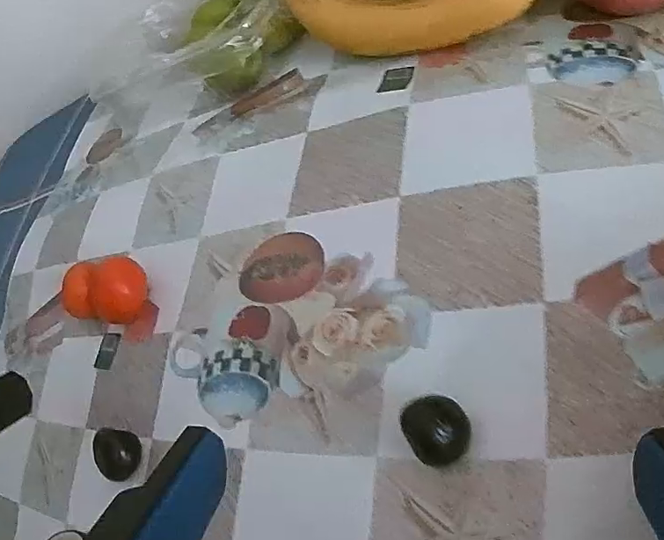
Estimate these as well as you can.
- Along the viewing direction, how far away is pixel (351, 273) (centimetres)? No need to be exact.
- Approximately 25cm.
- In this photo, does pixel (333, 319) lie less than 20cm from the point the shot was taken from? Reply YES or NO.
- NO
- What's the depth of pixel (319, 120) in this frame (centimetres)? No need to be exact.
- It's roughly 32cm from the lens.
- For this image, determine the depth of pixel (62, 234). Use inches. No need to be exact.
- Looks like 16in.
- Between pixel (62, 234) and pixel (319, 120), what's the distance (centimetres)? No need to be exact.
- About 25cm apart.
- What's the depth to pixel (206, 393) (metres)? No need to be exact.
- Depth: 0.26m.
